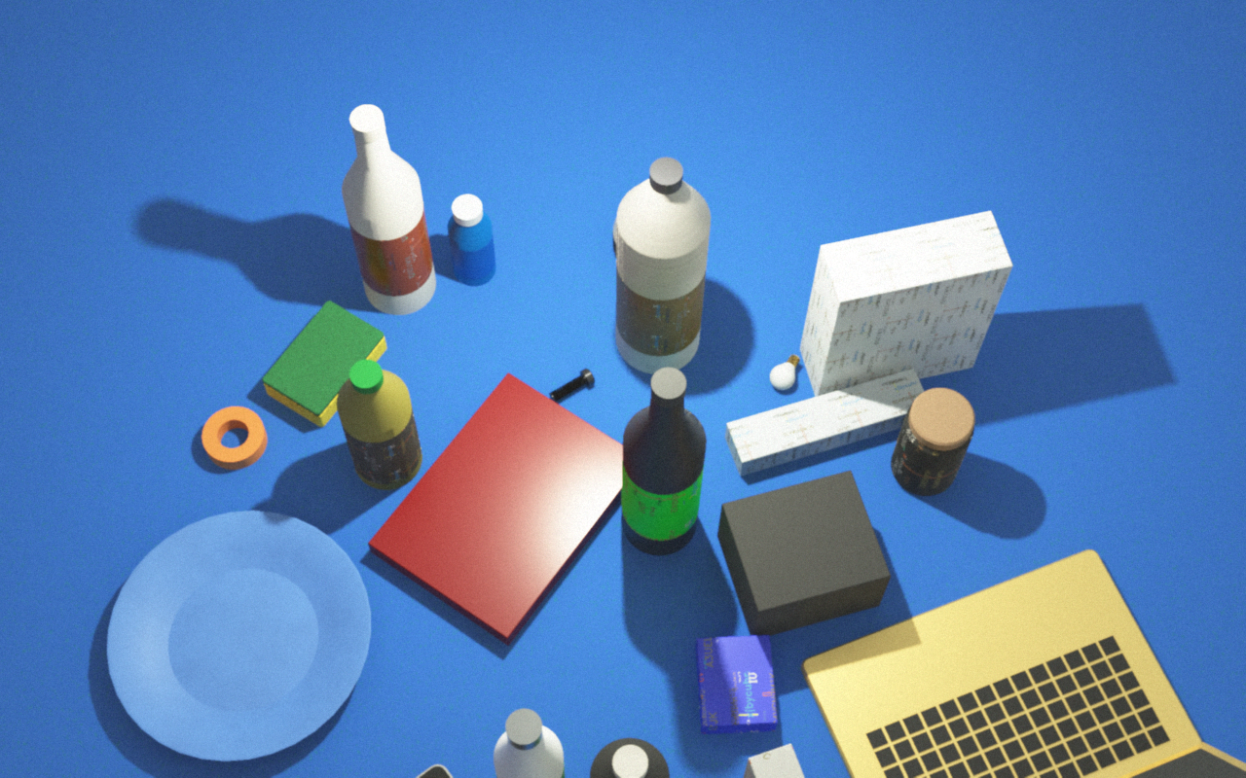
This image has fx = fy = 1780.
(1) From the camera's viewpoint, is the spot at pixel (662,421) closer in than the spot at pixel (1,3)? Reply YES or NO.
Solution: YES
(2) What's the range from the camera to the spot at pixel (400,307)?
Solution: 186 cm
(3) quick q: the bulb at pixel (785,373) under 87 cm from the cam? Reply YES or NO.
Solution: NO
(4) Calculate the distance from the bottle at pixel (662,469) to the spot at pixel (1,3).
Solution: 103 cm
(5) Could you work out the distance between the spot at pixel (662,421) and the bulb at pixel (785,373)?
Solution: 31 cm
